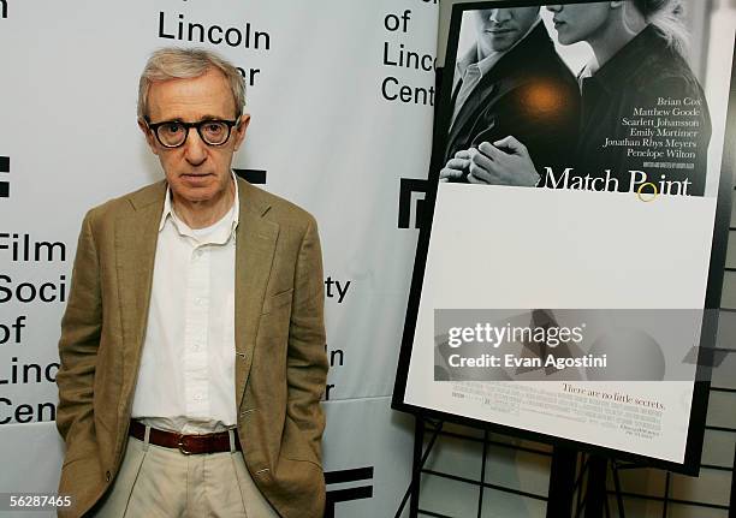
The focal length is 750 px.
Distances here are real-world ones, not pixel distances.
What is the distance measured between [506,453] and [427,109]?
3.96 feet

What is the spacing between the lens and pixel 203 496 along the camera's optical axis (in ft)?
5.78

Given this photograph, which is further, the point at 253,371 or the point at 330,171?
the point at 330,171

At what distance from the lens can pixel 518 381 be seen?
6.40 ft

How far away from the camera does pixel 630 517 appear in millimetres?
2562

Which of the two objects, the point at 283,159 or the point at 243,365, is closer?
the point at 243,365

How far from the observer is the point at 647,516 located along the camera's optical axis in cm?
255

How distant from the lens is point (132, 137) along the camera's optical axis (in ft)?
6.81

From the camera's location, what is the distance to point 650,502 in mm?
2547

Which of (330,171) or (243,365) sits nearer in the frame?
(243,365)

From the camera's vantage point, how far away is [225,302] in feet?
5.83

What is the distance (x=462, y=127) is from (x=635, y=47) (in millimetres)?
506

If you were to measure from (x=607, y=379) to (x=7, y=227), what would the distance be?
157 centimetres

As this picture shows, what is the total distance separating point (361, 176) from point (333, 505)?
108 centimetres

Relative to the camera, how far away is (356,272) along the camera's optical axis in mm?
2404

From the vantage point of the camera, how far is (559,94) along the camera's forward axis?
77.6 inches

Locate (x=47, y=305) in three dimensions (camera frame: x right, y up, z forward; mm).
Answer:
(-865, -127, 2031)

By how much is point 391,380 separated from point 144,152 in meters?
1.07

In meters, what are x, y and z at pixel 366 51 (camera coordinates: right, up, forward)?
(-0.01, 0.65, 2.34)

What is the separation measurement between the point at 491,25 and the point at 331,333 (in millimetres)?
1039

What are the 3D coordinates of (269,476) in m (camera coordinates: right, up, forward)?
(-0.23, -0.52, 1.80)
